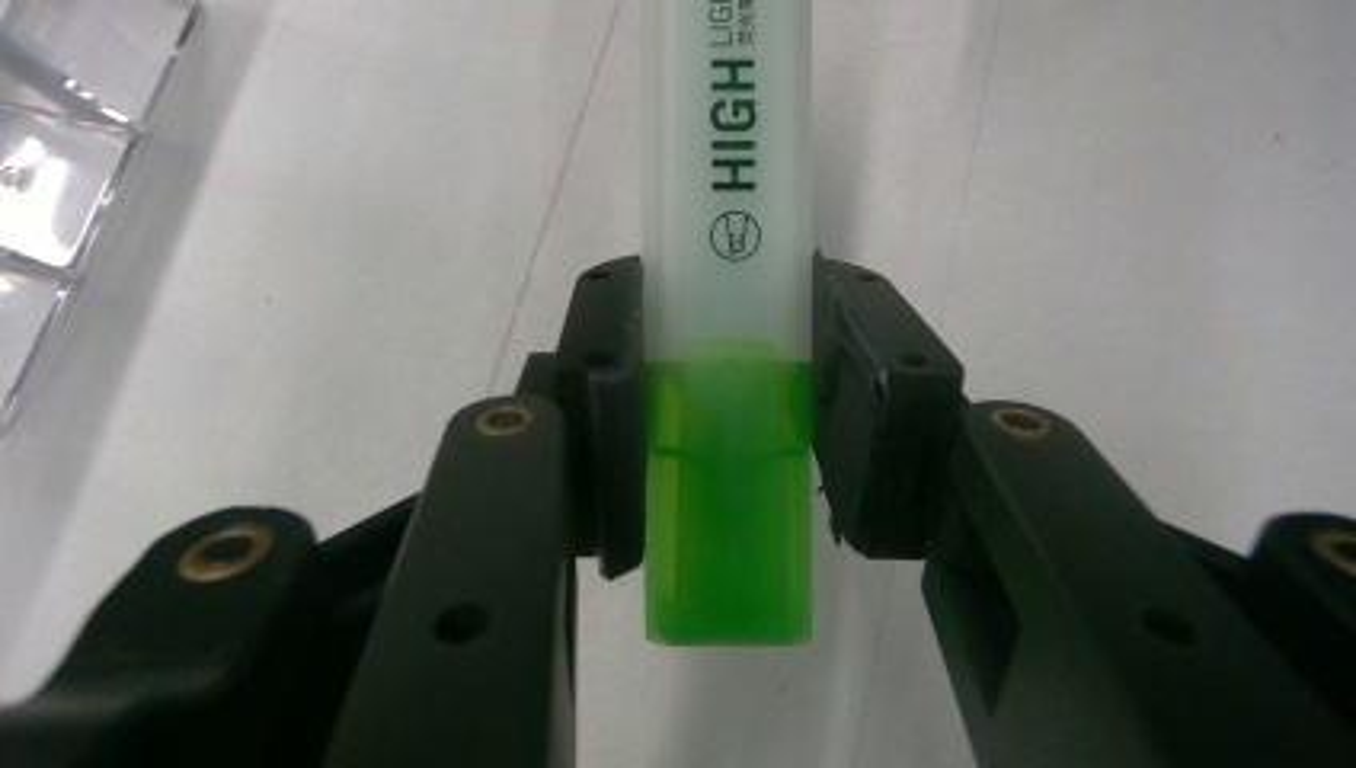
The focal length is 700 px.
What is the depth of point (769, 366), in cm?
8.7
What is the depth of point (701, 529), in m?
0.09
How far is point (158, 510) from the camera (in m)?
0.16
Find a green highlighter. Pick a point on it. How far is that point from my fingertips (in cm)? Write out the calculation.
Where the fingertips would meet: pixel (708, 354), depth ≈ 10.8 cm
Green highlighter: pixel (727, 46), depth ≈ 8.7 cm
Forward = object depth − fingertip depth = 8.7 − 10.8 = -2.1 cm
Right of the fingertips ≈ 0.1 cm
Down from the fingertips ≈ -3.8 cm
Straight-line distance = √(forward² + right² + down²) = √((-2.1)² + 0.1² + (-3.8)²) = 4.3 cm
